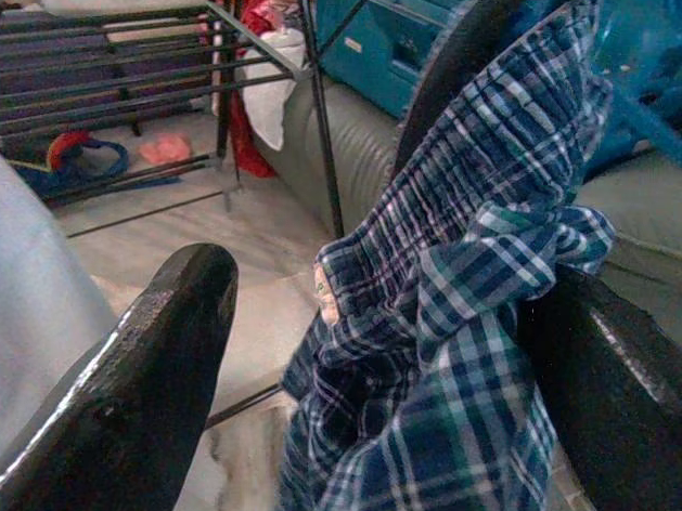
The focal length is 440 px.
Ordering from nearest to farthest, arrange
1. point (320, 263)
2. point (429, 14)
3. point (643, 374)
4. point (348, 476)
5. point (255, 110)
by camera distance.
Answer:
point (643, 374) < point (348, 476) < point (320, 263) < point (429, 14) < point (255, 110)

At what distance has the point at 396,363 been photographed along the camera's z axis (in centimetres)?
10.1

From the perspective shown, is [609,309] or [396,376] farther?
[396,376]

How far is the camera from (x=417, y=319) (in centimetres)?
8.2

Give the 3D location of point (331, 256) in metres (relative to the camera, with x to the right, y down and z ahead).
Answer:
(-0.003, 0.000, 0.121)

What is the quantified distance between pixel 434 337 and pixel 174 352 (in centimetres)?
4.3

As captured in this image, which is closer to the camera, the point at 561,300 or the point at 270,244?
the point at 561,300

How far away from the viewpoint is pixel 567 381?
0.250 feet

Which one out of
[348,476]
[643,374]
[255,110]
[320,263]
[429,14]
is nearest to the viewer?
[643,374]

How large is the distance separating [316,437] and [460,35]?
10.5 centimetres

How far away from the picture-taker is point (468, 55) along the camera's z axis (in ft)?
0.35

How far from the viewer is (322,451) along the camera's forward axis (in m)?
0.10

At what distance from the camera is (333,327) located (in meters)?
0.11

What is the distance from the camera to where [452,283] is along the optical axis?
0.08 m

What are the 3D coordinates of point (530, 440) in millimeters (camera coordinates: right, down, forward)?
(31, 31, 72)

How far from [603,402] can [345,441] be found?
58 millimetres

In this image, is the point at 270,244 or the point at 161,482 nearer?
the point at 161,482

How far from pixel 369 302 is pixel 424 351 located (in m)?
0.03

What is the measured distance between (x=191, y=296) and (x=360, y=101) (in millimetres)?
777

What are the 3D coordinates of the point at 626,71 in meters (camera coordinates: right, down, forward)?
(0.296, -0.191, 0.446)

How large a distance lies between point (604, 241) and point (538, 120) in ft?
0.09

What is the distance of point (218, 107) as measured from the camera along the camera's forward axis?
105.8 cm

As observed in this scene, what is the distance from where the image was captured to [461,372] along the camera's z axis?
0.238 ft
